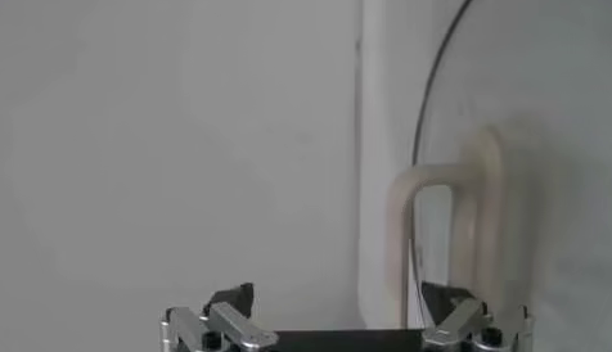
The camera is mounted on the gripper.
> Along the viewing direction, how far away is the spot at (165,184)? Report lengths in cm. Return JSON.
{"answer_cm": 51.9}
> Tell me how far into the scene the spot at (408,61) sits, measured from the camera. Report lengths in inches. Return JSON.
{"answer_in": 13.7}
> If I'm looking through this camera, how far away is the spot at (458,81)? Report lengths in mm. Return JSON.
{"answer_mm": 255}
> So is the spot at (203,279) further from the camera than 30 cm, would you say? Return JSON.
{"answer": true}
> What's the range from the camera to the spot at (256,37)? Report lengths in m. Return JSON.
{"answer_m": 0.491}
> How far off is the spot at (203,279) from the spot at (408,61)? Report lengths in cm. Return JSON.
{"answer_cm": 37.8}
